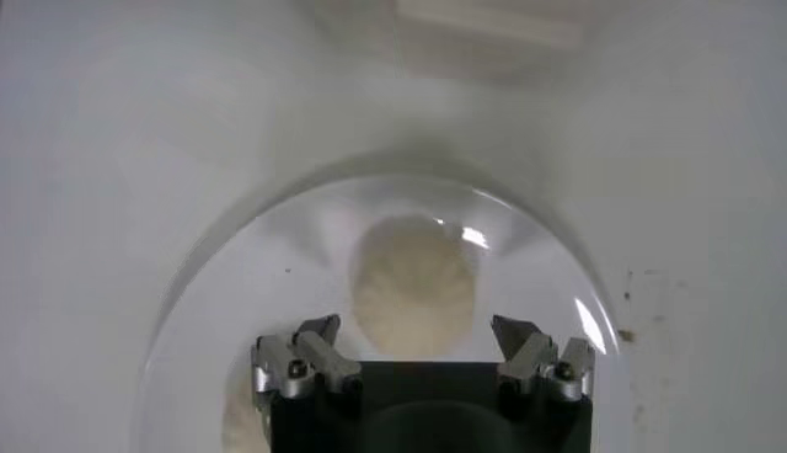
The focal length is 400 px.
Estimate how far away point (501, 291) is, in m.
0.28
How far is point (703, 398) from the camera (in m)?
0.31
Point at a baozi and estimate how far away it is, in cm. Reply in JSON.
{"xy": [415, 287], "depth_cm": 27.6}
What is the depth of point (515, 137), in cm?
29.7
